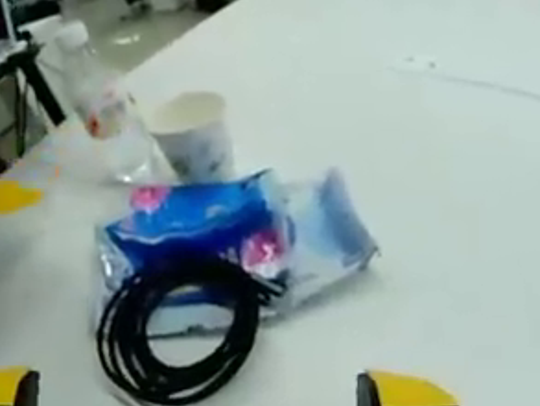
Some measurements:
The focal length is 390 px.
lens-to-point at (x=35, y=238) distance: 36 cm.
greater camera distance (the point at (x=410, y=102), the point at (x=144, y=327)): The point at (x=410, y=102).
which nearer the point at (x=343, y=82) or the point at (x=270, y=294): The point at (x=270, y=294).
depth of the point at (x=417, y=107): 41 cm.
